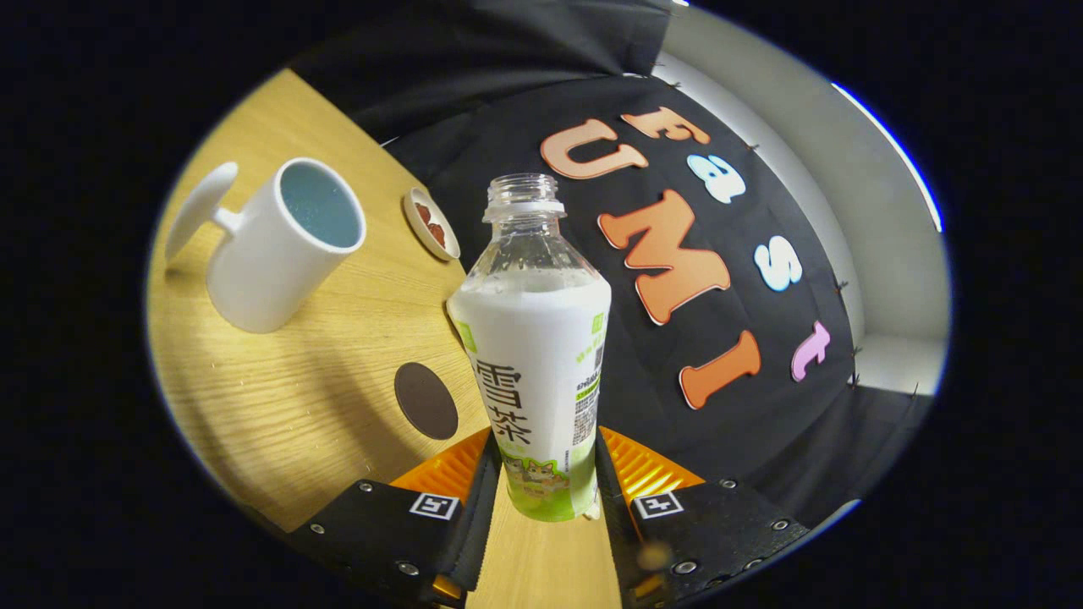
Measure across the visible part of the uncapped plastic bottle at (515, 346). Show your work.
Actual size ~ 4.6 cm
Opposite edges: (464, 344), (603, 351)
Apparent size = sqrt((603 - 464)**2 + (351 - 344)**2) = 139 px
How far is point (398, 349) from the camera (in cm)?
27.7
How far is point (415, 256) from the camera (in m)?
0.441
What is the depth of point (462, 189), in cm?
71.2
